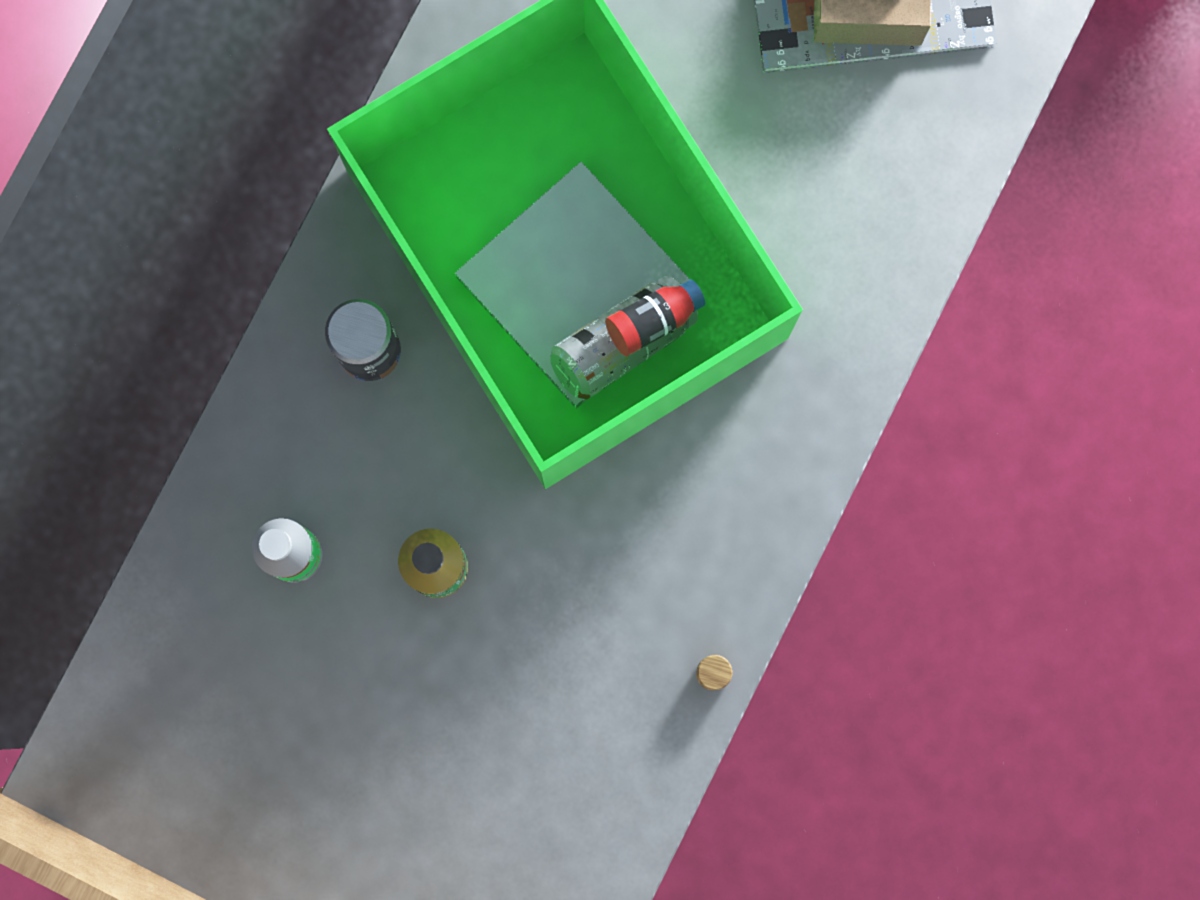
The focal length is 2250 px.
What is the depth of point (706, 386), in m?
2.324
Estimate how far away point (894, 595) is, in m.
3.239
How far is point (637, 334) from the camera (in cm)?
221.1
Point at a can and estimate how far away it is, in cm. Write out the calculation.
Location: (363, 339)
Opposite edges: (336, 357), (390, 322)
Span in the image = √((390 - 336)² + (357 - 322)²) = 64 px
Physical span ≈ 6.4 cm
Depth = focal length × physical span / span in the image = 2250 × 6.4 / 64 = 225.0 cm
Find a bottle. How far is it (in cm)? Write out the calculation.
Location: (653, 316)
Opposite edges: (612, 339), (700, 290)
Span in the image = √((700 - 612)² + (339 - 290)²) = 101 px
Physical span ≈ 10.3 cm
Depth = focal length × physical span / span in the image = 2250 × 10.3 / 101 = 229.5 cm
